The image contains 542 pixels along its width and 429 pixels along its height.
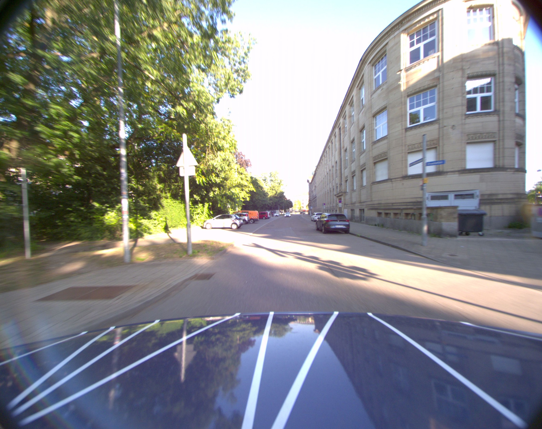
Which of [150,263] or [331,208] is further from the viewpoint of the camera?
[331,208]

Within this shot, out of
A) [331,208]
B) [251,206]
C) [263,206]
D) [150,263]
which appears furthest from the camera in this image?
[263,206]

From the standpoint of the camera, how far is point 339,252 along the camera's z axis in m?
8.09

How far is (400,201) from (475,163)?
480 cm

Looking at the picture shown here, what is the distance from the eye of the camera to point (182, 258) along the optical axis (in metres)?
6.86

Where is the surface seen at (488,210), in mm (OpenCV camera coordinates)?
(13907, -407, 12216)

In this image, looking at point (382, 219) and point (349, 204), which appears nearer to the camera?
point (382, 219)

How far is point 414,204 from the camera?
1406cm

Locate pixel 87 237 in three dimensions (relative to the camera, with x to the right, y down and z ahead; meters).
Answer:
(-10.03, 1.14, 10.34)

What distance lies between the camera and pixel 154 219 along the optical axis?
1362 centimetres

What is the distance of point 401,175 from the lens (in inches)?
578

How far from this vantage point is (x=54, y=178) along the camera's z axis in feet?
25.3

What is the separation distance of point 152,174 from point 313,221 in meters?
22.6

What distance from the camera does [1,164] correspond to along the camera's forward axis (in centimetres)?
578

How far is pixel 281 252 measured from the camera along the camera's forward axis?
27.1 ft

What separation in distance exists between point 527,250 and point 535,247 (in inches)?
34.6

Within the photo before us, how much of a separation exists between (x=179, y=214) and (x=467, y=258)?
18.1 meters

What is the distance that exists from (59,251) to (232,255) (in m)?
7.68

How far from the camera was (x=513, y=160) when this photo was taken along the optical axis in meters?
12.4

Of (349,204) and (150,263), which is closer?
(150,263)

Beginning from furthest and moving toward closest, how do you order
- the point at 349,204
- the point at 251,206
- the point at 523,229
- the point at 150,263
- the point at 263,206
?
the point at 263,206, the point at 251,206, the point at 349,204, the point at 523,229, the point at 150,263

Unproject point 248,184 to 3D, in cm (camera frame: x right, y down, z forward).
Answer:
(-418, -569, 3418)

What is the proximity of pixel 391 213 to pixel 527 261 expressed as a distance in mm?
8044
